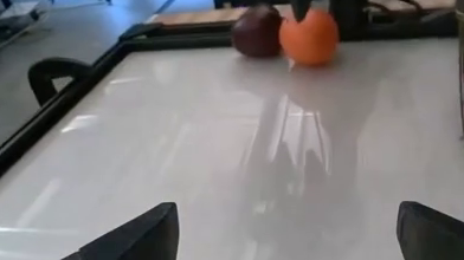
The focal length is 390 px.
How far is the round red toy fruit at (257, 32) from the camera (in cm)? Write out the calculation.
Physical size ≈ 7.0 cm
Opposite edges: (257, 6), (257, 57)
Size in the image = 57 - 6 = 51 px
Depth = focal length * physical size / size in the image = 390 * 7.0 / 51 = 53.5 cm
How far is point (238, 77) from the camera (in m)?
0.515
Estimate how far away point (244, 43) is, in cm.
52.7
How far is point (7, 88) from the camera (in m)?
2.661
